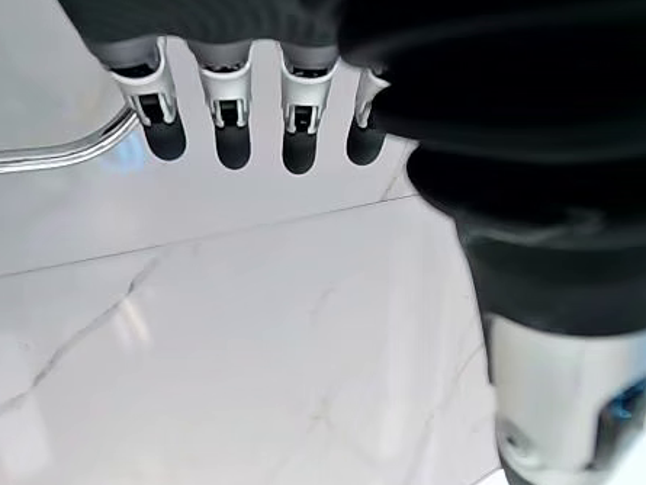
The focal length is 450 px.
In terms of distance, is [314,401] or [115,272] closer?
[115,272]

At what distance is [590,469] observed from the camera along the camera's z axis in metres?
0.09

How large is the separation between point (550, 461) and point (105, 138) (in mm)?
435

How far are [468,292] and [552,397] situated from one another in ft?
3.08

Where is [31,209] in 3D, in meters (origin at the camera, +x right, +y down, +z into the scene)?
(-0.311, -0.035, 0.467)

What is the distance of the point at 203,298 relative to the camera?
24.21 inches

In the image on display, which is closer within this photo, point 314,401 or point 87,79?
point 87,79

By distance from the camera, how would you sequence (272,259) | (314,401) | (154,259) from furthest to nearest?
(314,401) > (272,259) > (154,259)

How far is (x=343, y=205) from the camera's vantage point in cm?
71.0

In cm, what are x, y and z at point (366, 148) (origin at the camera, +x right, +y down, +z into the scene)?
(1.6, -3.5, 16.6)

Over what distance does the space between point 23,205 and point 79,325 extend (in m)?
0.16

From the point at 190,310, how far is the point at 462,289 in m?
0.59

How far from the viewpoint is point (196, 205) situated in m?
0.57

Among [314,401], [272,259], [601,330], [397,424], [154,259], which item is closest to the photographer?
[601,330]

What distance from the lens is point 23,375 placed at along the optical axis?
50.9 cm

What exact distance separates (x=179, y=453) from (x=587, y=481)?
685 mm

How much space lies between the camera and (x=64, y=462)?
22.30 inches

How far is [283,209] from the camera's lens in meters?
0.65

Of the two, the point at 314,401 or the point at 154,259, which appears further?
the point at 314,401

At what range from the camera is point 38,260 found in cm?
48.4

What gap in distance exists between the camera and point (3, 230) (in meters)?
0.46

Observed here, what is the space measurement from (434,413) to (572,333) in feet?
3.48

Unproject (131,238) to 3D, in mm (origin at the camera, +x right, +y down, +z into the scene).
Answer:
(-233, -5, 536)
